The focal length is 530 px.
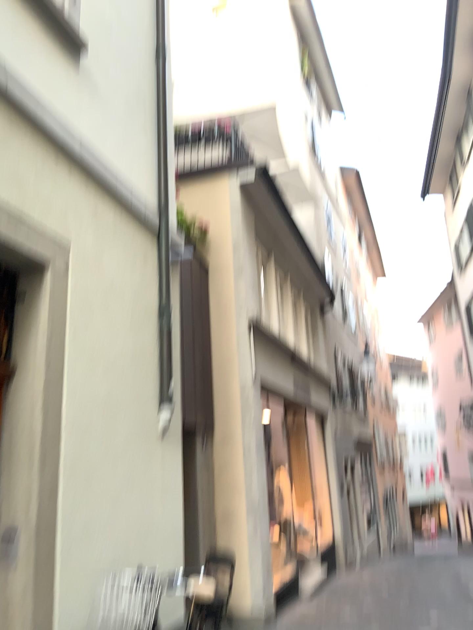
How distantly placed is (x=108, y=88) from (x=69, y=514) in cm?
321

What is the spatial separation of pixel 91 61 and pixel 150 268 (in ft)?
5.52

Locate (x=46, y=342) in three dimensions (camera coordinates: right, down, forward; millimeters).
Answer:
(-1112, 168, 3078)

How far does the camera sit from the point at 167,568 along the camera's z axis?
4.07 m

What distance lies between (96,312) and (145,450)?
116 cm

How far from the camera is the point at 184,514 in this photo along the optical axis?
442cm

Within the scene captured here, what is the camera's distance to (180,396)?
4.67m

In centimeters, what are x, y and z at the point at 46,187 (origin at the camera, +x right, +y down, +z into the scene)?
(-116, -77, 321)

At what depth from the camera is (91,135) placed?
3.87 m

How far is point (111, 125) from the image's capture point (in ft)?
13.9

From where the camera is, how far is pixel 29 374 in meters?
3.01

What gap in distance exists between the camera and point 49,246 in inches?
124

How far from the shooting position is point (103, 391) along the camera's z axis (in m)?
3.53

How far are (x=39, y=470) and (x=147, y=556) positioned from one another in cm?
137

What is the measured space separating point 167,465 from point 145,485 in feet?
1.47

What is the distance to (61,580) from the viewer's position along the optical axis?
2.82 metres

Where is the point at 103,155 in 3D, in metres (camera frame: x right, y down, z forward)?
(-1.02, -1.21, 4.02)
